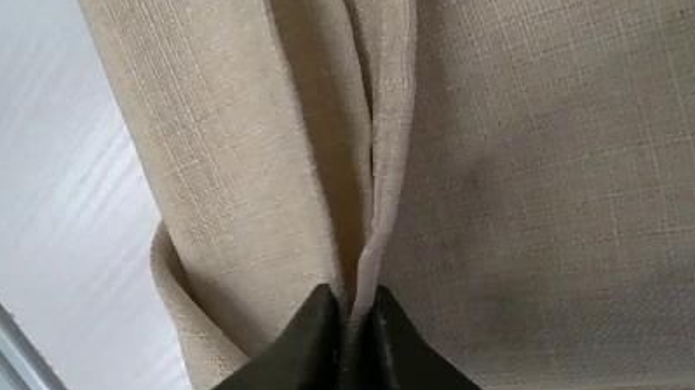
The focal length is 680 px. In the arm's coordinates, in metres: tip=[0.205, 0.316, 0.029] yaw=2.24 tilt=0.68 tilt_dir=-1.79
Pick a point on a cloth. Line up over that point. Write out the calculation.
Cloth: at (558, 70)
Going straight down, the gripper lands at: (376, 275)
Offset right in the picture ≈ 0.037 m
Offset up in the picture ≈ 0.052 m
Picture right, in the arm's axes = (cos(yaw), sin(yaw)) = (cos(2.24), sin(2.24)) = (-0.620, 0.784)
Picture up, in the arm's axes = (-sin(yaw), cos(yaw)) = (-0.784, -0.620)
Move = offset right × picture right + offset up × picture up = 0.037 × (-0.620, 0.784) + 0.052 × (-0.784, -0.620) = (-0.064, -0.003) m
Goal = tip + move = (0.205, 0.316) + (-0.064, -0.003) = (0.141, 0.313) m
Distance to move = √((-0.064)² + (-0.003)²) = 0.064 m
Lined up before the move (within 0.02 m)? 0.064 ≥ 0.02, so no
